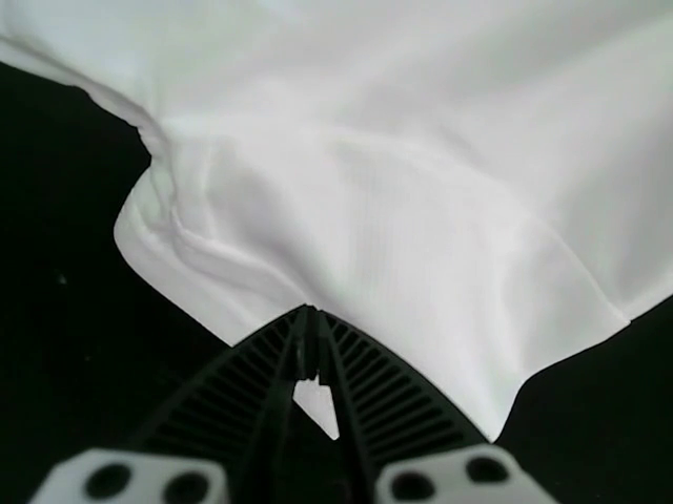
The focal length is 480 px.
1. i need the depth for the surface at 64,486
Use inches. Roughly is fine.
3 inches
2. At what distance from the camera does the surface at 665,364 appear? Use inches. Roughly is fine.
7 inches
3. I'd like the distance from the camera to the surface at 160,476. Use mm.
73 millimeters
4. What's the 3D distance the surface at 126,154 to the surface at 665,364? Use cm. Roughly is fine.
20 centimeters
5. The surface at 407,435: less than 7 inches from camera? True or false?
True
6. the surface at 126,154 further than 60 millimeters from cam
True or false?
True
